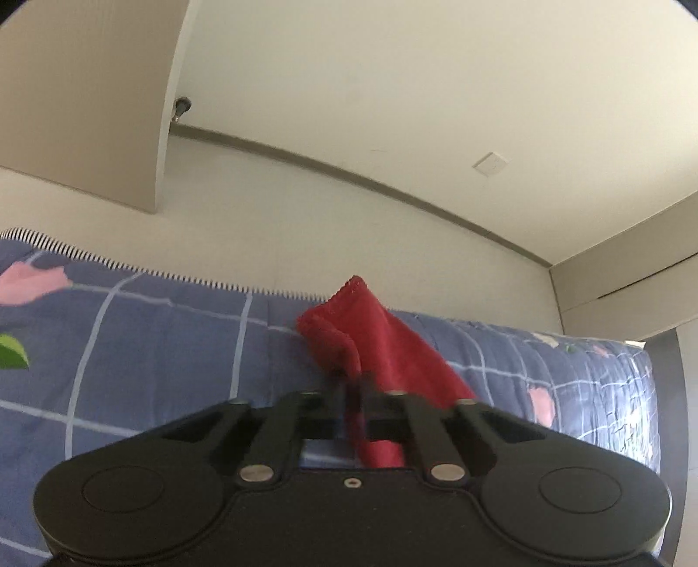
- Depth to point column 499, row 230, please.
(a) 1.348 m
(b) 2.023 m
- a
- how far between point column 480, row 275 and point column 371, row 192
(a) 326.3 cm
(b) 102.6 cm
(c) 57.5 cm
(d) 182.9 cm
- c
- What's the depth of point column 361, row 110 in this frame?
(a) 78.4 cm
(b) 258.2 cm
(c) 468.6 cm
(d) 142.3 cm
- a
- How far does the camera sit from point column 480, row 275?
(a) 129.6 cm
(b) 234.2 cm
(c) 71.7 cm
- a
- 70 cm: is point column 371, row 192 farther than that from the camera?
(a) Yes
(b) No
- a
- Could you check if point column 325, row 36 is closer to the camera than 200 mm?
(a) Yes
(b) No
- b
